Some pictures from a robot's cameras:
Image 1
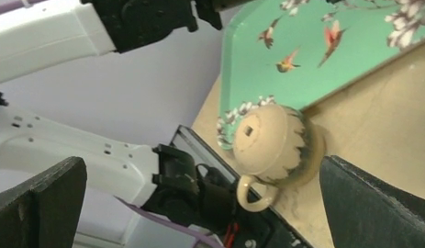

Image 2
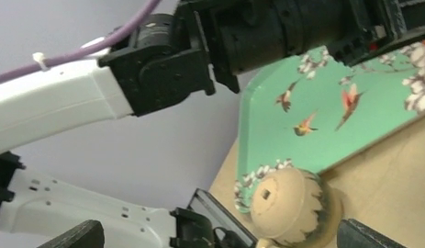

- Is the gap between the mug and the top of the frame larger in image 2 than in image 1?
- Yes.
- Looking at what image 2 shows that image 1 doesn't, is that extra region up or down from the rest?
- Up.
